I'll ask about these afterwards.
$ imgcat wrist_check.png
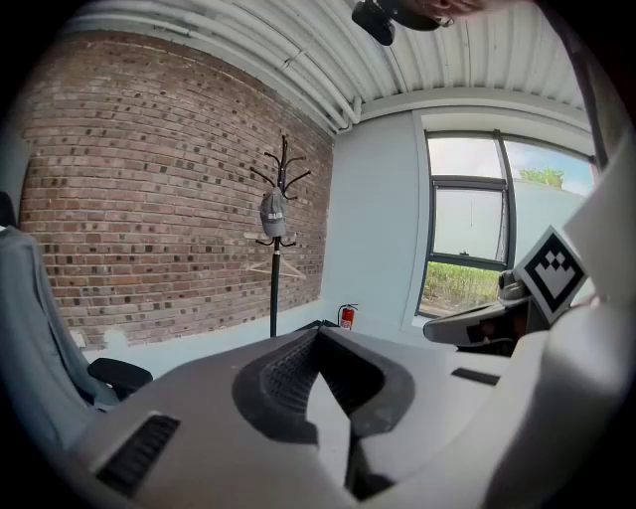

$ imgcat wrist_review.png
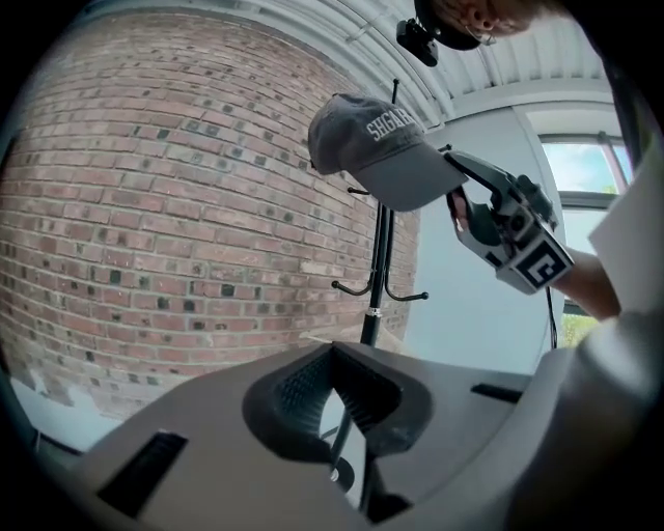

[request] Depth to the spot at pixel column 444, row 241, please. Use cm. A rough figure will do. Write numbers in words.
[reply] one hundred fourteen centimetres
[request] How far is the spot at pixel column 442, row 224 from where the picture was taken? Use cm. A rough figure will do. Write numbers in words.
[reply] one hundred sixteen centimetres
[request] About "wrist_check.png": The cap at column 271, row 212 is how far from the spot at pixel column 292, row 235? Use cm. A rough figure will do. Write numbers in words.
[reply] seventy-one centimetres
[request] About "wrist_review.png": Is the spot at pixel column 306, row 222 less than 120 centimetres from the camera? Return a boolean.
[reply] true
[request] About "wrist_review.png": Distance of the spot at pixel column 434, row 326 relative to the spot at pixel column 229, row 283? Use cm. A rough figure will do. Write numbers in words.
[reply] one hundred forty centimetres
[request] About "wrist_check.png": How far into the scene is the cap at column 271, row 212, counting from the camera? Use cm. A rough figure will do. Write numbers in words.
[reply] seventy-nine centimetres
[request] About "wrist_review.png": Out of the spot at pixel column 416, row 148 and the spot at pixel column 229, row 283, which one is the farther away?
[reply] the spot at pixel column 229, row 283
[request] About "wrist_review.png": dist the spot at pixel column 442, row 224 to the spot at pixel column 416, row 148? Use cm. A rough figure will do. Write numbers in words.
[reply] one hundred thirty-two centimetres
